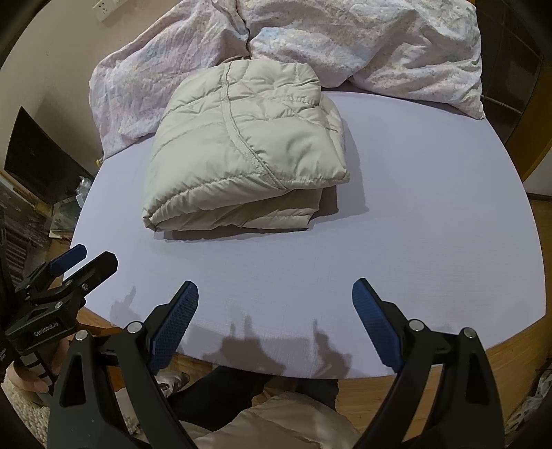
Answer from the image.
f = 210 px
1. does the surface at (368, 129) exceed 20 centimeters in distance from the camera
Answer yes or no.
yes
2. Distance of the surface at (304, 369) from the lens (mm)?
211 millimeters
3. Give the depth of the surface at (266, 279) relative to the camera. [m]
0.271 meters
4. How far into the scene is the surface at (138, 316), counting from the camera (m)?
0.281 meters
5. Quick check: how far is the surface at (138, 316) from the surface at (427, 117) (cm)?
68.1 centimeters
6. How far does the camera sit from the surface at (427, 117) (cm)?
32.7 centimeters
